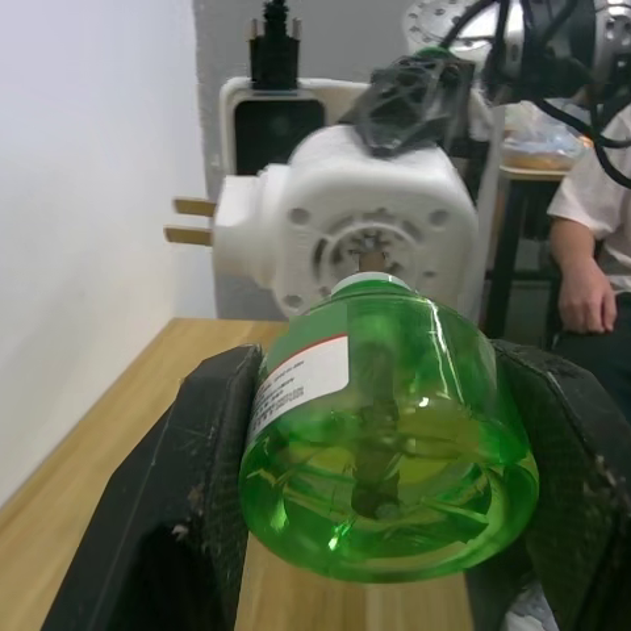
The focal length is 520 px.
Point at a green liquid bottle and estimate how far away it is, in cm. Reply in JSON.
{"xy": [367, 397], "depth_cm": 6.9}
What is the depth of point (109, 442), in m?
0.46
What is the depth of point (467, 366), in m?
0.07
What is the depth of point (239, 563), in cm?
7.3
